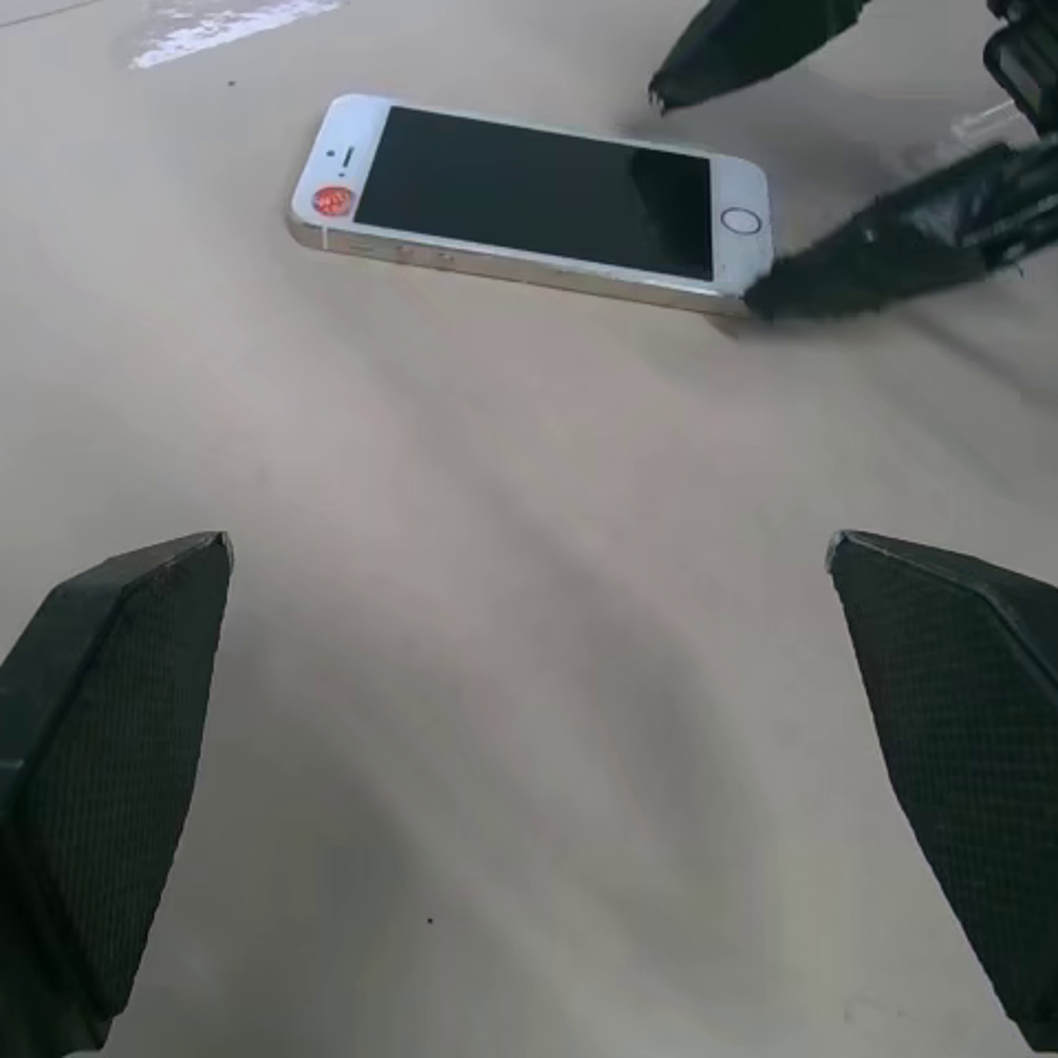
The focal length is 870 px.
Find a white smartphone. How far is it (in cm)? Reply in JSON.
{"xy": [439, 188], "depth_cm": 21.7}
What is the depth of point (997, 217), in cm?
16.3
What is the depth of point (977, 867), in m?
0.073
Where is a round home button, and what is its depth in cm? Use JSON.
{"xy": [743, 221], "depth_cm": 22.0}
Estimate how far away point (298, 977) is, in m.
0.122
